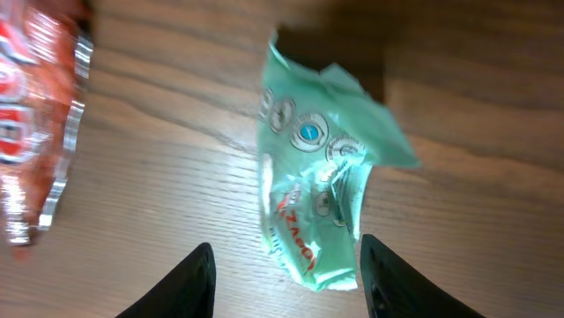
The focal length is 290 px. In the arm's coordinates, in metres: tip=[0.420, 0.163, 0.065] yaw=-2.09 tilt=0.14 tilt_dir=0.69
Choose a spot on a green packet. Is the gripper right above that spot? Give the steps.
Green packet: pixel (319, 191)
Where the gripper would land: (285, 227)
Offset right in the picture ≈ 0.012 m
Offset up in the picture ≈ 0.013 m
Picture right, in the arm's axes = (cos(yaw), sin(yaw)) = (cos(-2.09), sin(-2.09)) = (-0.496, -0.868)
Picture up, in the arm's axes = (-sin(yaw), cos(yaw)) = (0.868, -0.496)
Move = offset right × picture right + offset up × picture up = 0.012 × (-0.496, -0.868) + 0.013 × (0.868, -0.496) = (0.005, -0.017) m
Goal = tip + move = (0.420, 0.163) + (0.005, -0.017) = (0.425, 0.146) m
Length of the move = √(0.005² + (-0.017)²) = 0.018 m
Lined up (within 0.02 m)? 0.018 < 0.02, so yes
